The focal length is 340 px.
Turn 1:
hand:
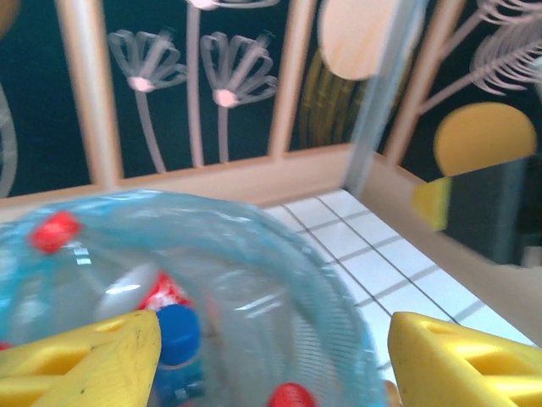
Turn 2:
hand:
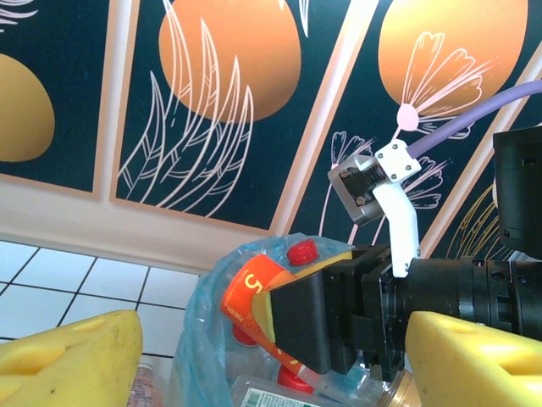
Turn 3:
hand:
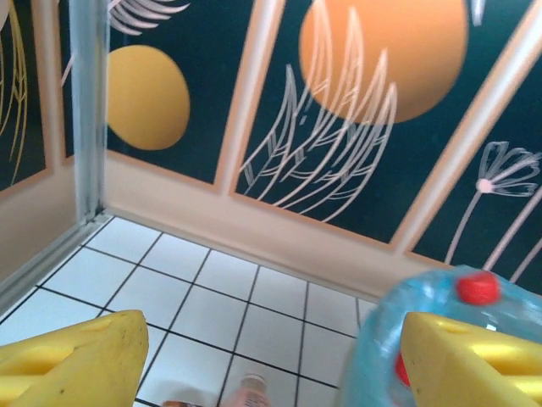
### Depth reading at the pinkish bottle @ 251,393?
38.1 cm

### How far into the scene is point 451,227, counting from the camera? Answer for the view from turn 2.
75.2 cm

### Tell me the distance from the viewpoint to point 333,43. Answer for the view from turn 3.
48.3 cm

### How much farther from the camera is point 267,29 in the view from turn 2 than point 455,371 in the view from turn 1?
46.6 cm

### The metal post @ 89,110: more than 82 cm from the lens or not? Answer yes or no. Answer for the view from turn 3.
no

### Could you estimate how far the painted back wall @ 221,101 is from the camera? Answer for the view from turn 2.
57.4 cm

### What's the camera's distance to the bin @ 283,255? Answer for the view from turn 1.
26.0 cm

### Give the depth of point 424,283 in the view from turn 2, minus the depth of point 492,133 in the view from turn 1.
-43.3 cm

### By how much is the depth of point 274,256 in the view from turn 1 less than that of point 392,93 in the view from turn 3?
23.4 cm

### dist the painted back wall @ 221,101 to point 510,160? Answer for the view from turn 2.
48.6 cm

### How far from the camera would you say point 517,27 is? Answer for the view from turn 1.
55.4 cm

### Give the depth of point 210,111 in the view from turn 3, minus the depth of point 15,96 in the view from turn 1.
12.3 cm

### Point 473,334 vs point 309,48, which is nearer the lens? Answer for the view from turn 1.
point 473,334

